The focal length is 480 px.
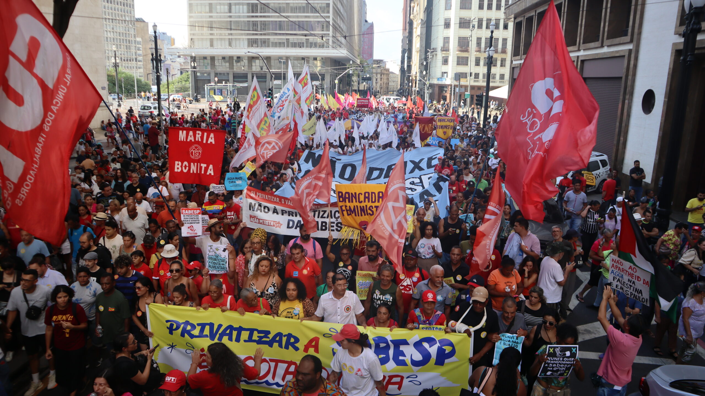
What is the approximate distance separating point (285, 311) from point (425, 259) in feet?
8.48

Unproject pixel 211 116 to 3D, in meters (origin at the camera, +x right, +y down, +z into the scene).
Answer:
(-10.52, -6.11, 35.91)

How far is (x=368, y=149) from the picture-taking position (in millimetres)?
14852

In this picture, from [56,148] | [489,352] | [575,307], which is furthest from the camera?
[575,307]

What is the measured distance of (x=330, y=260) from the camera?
327 inches

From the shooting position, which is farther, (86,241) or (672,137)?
(672,137)

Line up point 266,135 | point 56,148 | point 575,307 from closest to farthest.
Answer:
1. point 56,148
2. point 575,307
3. point 266,135

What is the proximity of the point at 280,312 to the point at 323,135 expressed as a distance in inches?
570

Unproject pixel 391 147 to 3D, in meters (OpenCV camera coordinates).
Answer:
(1.77, -2.30, 21.73)

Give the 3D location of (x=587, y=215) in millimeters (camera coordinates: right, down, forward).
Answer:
(4896, 361, 10000)

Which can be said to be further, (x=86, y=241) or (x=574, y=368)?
(x=86, y=241)

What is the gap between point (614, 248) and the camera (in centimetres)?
680

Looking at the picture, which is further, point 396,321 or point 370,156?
point 370,156

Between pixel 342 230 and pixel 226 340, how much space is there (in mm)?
3258

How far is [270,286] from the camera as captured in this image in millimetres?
6227

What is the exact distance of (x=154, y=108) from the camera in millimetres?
51812

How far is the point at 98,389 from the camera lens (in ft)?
13.4

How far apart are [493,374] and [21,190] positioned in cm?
456

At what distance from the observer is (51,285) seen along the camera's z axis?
601 centimetres

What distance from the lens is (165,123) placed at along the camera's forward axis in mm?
31984

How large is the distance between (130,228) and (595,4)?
2245 cm

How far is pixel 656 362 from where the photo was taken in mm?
6621

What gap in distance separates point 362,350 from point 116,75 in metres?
80.9
